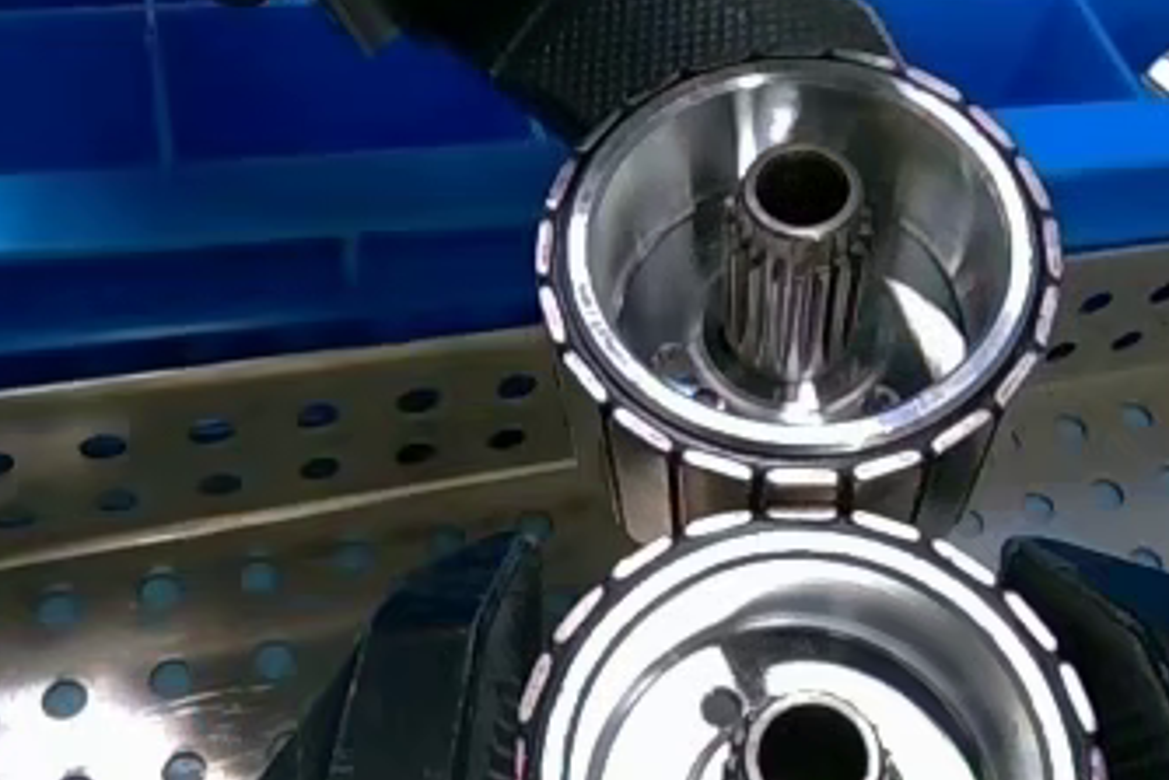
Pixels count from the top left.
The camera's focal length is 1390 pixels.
Please work out how wide the ribbed silvery metal roller at <799, 253> is. Use cm. 3.5 centimetres
What distance is the ribbed silvery metal roller at <799, 253> from the camera at (cm)? 9.1 centimetres
